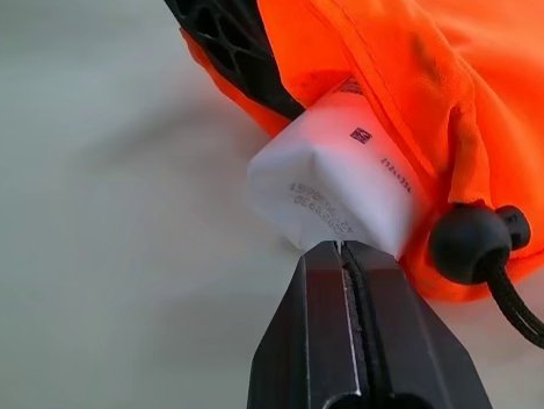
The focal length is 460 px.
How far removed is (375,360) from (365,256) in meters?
0.036

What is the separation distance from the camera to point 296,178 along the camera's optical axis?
10.4 cm

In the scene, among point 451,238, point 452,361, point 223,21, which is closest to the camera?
point 452,361

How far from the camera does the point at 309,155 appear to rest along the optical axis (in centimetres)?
9.9

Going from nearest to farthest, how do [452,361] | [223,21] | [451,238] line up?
[452,361], [451,238], [223,21]

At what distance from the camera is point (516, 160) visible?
9.9 cm

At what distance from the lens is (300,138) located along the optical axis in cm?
10.3

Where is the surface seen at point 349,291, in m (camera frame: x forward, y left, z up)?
(0.078, -0.014, -0.015)

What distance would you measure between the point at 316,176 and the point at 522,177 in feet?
0.150

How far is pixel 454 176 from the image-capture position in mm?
95

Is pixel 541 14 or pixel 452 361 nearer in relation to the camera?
pixel 452 361

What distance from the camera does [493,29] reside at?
0.383ft

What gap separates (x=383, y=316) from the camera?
0.066 meters

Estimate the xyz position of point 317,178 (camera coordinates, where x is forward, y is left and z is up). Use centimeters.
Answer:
(10.0, -1.0, 0.6)

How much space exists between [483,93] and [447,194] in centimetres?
2.4

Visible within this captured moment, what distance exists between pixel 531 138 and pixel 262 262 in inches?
2.90

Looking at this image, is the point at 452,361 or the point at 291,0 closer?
the point at 452,361

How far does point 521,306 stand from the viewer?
0.304ft

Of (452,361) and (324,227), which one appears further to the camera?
(324,227)

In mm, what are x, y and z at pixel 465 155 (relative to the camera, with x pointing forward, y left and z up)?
(93, -40, 10)

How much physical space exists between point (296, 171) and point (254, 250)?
0.032m

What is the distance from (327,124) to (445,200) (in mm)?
31

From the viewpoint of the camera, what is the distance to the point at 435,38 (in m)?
0.093
